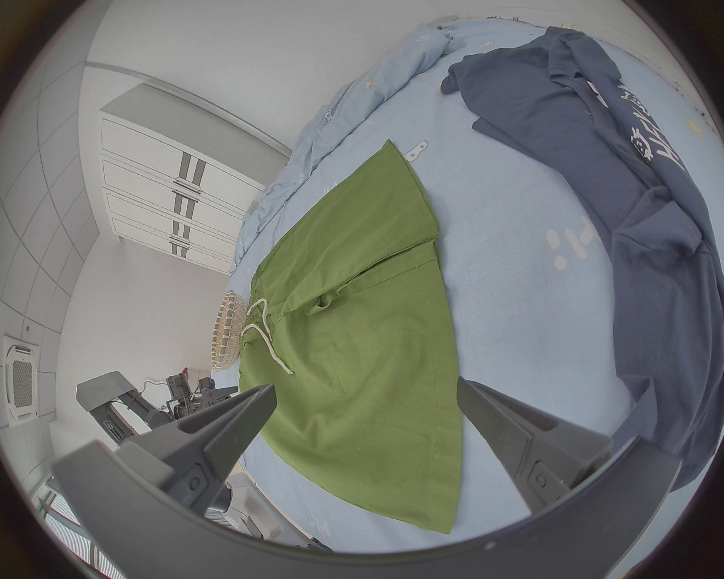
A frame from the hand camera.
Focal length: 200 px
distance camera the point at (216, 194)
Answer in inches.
about 46.4 inches
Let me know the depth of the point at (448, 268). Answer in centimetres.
about 17.4 centimetres
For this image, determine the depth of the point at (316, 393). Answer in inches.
about 9.3 inches
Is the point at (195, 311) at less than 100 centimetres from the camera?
no
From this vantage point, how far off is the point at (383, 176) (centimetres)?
about 28.4 centimetres
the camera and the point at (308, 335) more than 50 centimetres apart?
no
